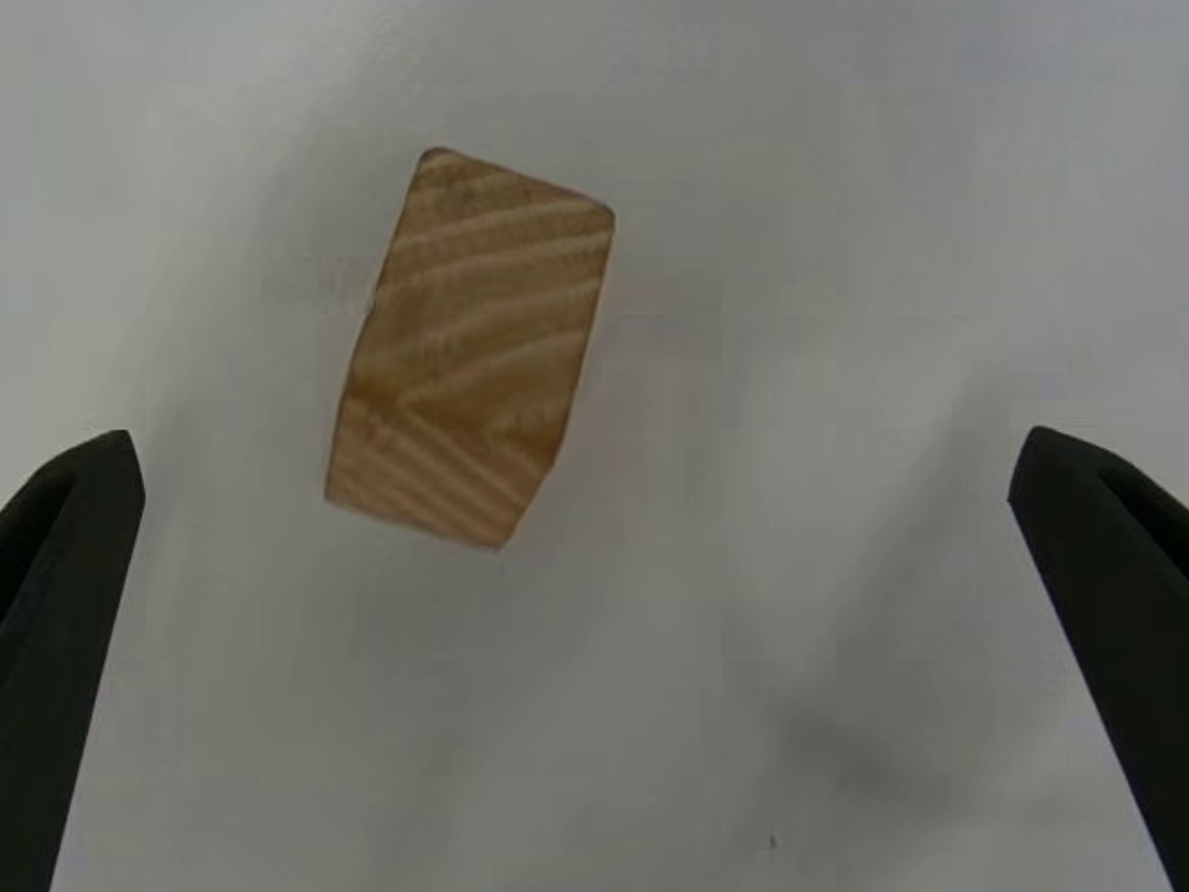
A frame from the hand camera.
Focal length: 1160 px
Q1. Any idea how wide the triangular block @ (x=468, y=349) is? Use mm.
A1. 25 millimetres

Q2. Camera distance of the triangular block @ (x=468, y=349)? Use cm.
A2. 13.2 centimetres

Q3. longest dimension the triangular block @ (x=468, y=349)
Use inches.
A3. 1.9 inches

